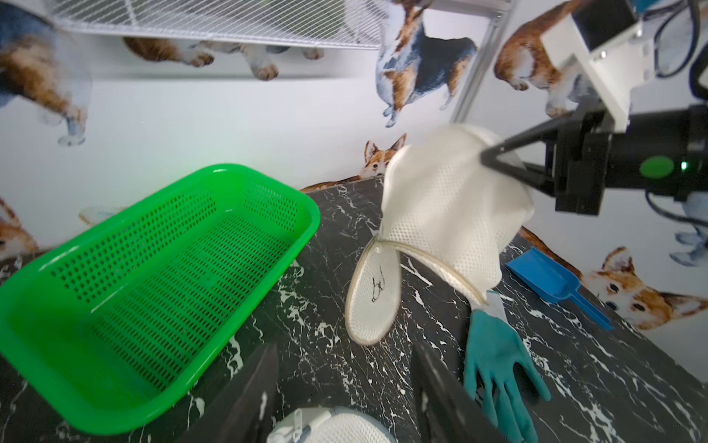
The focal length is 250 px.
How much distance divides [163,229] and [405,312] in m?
0.45

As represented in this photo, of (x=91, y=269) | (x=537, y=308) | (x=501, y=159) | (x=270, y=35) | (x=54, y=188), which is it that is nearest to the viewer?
(x=501, y=159)

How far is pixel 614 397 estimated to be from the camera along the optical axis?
15.80 inches

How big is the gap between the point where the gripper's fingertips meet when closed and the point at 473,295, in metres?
0.21

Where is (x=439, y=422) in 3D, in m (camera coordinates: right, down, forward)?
(0.028, 0.059, 0.075)

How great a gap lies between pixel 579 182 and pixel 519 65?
23.16 inches

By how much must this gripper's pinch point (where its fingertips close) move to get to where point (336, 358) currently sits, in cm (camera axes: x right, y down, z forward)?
(-1.5, 15.2, 28.3)

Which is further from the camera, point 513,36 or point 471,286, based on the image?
point 513,36

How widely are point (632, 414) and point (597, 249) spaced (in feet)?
1.06

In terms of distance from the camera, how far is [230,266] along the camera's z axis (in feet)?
1.49

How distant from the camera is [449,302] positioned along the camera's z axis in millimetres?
479

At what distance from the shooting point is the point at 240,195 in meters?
0.54

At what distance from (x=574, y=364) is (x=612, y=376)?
6.3 centimetres

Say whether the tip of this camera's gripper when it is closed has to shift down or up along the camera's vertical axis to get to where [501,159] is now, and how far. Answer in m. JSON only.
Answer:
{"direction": "up", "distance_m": 0.110}

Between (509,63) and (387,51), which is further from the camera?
(509,63)

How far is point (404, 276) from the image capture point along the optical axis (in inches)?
19.87

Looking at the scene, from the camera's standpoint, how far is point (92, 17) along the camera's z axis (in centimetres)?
22.9

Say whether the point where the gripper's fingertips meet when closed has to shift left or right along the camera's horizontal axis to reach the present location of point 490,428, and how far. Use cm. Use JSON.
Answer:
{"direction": "right", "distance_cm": 3.5}

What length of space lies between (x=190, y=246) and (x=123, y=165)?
0.542 feet

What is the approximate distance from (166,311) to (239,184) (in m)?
0.25

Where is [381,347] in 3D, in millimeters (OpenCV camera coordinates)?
(56, 198, 399)

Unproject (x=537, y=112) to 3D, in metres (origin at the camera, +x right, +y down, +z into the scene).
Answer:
(0.481, -0.246, 0.622)

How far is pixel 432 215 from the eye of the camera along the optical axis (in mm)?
271

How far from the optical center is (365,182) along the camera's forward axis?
715 mm

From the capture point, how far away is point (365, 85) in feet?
1.89

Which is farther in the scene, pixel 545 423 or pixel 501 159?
pixel 545 423

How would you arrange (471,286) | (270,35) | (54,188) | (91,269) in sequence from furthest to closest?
(54,188)
(91,269)
(270,35)
(471,286)
